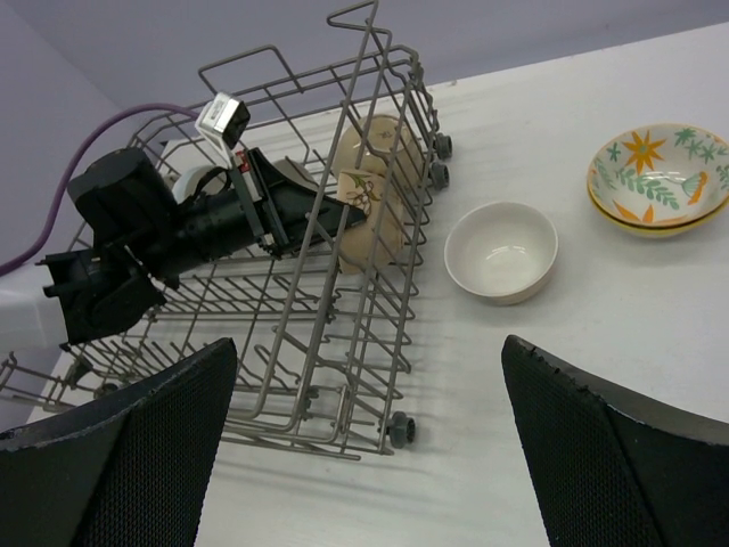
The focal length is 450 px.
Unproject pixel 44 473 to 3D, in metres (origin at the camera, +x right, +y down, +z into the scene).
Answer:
(-0.046, 0.027, 0.062)

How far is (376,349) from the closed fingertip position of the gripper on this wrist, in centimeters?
37.1

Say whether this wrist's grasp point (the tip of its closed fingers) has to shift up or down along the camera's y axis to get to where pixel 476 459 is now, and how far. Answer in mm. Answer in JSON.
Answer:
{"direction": "down", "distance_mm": 154}

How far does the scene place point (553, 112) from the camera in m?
0.582

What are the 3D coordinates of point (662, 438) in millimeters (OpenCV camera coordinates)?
(44, 24, 67)

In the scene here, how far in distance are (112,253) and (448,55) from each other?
0.562 m

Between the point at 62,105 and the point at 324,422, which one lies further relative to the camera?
the point at 62,105

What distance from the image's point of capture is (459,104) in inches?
25.97

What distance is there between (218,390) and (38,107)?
3.093ft

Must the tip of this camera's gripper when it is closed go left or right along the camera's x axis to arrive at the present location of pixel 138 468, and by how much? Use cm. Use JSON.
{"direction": "left", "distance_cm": 4.4}

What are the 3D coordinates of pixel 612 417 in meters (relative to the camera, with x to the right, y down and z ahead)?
(0.044, 0.025, 0.081)

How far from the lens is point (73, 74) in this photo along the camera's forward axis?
85.6 centimetres

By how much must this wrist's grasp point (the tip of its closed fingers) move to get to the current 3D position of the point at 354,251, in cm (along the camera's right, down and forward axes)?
(-1.7, -4.6, 28.2)

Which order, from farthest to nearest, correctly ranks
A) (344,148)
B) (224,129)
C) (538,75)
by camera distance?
(538,75)
(344,148)
(224,129)

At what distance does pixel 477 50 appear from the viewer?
67.0cm

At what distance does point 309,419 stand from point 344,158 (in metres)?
0.303

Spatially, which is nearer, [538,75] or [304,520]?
[304,520]

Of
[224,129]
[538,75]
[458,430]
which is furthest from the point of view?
[538,75]

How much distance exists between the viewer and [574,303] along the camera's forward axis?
18.04 inches

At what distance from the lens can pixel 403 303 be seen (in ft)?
1.636

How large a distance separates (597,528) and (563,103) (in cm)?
60.4

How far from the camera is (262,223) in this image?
394mm

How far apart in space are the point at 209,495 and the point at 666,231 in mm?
563

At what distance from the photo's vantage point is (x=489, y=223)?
491 millimetres

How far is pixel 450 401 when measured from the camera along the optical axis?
46.4 centimetres

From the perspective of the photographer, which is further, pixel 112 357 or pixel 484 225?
pixel 112 357

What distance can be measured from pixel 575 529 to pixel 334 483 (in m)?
0.418
